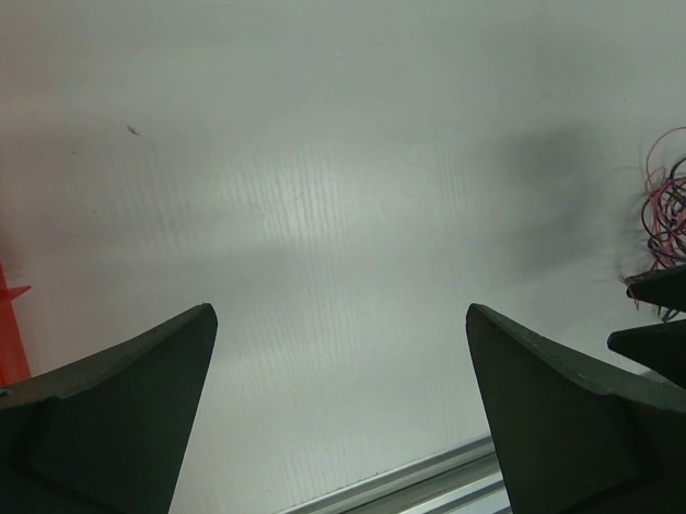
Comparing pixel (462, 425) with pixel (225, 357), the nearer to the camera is pixel (225, 357).
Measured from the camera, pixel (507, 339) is 4.3 inches away.
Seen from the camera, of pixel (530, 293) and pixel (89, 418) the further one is pixel (530, 293).
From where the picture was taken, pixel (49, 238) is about 9.2 inches away.
